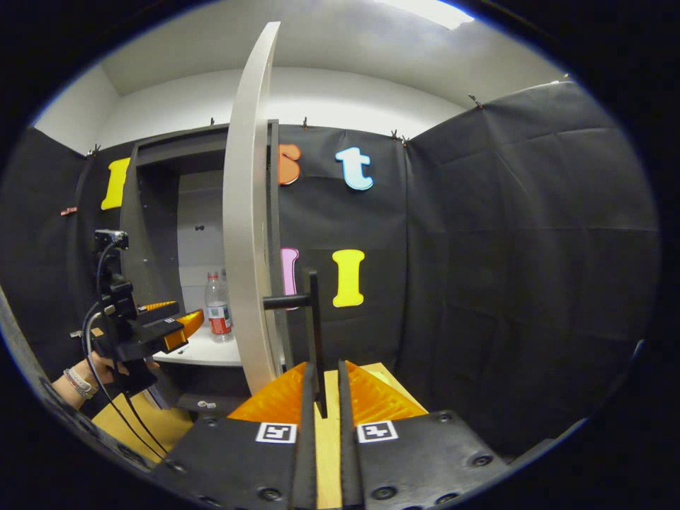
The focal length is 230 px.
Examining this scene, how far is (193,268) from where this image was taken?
0.62 metres

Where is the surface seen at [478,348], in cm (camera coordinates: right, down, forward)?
(58.5, 43.2, 74.5)

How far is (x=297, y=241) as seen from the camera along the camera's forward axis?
992mm

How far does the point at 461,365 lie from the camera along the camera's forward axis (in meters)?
0.81

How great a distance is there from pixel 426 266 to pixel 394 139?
35.46 inches

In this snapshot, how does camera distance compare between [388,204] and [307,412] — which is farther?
[388,204]

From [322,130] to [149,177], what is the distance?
36.86 inches

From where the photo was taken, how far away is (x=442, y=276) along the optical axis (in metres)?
0.99

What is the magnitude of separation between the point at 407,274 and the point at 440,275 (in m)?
0.24

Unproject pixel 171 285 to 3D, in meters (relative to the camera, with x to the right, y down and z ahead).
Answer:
(-0.499, 0.101, 0.533)

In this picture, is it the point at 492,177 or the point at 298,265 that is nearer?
the point at 492,177

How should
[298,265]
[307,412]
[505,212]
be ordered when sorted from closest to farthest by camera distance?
[307,412]
[505,212]
[298,265]

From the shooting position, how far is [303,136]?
101.8 centimetres

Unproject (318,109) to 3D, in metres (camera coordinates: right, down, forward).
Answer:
(-0.109, -0.990, 1.099)

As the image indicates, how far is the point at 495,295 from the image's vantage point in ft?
2.34

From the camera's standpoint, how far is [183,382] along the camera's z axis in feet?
1.51

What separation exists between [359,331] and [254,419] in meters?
1.11

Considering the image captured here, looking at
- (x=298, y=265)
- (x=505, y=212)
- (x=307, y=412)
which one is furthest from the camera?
(x=298, y=265)

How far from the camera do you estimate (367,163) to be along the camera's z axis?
3.769 ft

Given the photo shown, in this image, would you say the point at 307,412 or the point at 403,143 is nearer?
the point at 307,412

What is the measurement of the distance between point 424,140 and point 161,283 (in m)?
1.40

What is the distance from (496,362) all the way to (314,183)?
1.19 m

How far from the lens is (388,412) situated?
0.07 m
